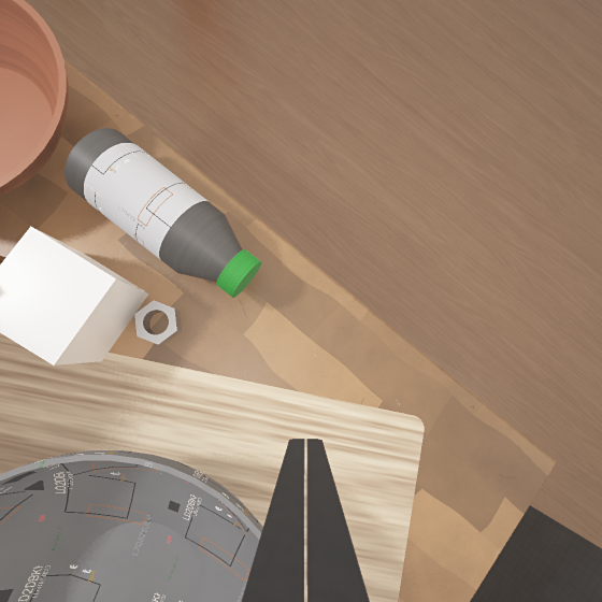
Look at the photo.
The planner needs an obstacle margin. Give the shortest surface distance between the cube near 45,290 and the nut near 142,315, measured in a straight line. 5 mm
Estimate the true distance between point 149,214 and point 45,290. 69 mm
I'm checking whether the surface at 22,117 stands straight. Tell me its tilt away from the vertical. 90 deg
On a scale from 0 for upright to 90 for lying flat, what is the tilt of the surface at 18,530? 47 deg
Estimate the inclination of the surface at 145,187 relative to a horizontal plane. 7 deg
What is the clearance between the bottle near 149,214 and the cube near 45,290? 23 mm
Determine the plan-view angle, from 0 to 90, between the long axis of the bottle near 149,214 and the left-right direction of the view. 38 deg
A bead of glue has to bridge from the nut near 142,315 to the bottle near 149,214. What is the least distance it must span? 23 mm
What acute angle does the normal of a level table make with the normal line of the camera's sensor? 9 deg
